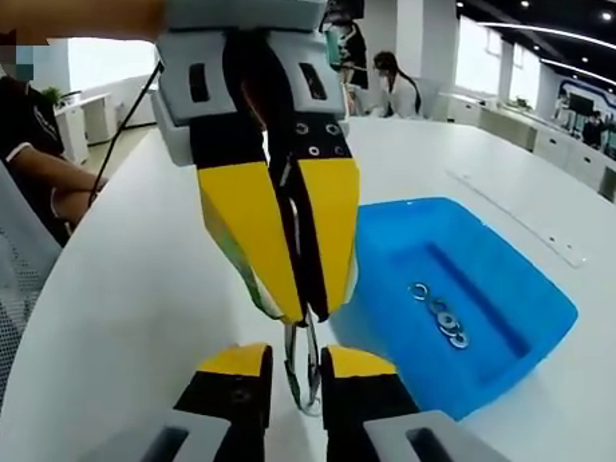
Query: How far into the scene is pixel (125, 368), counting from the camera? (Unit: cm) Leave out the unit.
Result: 13.6
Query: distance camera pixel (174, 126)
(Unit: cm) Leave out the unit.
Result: 8.1
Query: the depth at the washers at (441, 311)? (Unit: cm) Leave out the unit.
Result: 19.0
